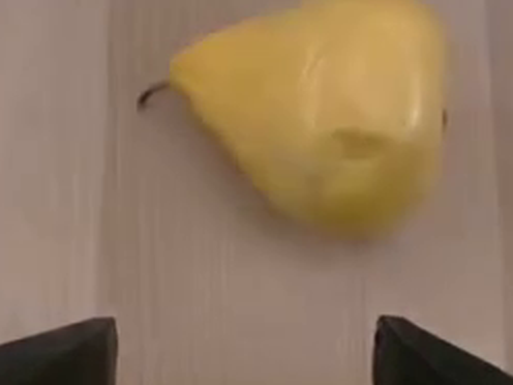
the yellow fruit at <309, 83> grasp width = 7.1 centimeters.
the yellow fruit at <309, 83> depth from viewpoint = 19.2 centimeters.
